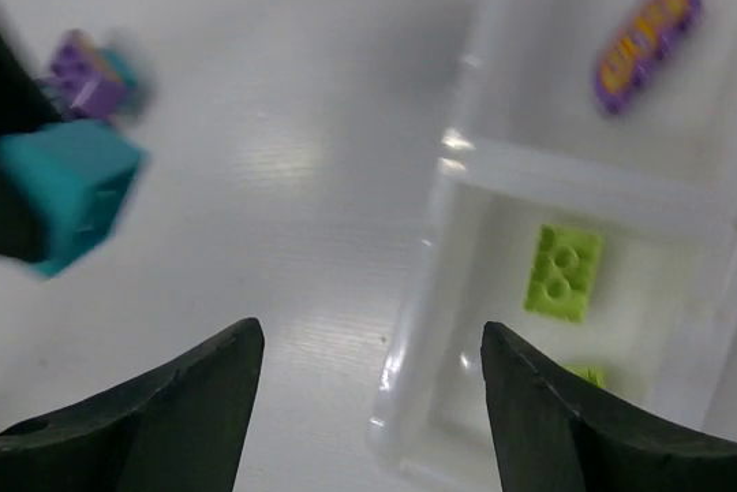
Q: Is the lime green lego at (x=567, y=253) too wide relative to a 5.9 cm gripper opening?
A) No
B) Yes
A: A
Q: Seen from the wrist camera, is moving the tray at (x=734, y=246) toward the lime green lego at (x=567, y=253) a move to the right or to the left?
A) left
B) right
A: A
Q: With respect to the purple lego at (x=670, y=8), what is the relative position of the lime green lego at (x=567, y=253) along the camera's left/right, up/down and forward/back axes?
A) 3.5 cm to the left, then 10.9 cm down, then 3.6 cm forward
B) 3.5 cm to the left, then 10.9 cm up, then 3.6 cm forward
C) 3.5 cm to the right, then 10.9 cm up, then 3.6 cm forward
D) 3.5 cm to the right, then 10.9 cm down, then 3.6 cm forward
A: A
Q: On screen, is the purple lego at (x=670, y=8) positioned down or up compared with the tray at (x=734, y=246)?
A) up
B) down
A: A
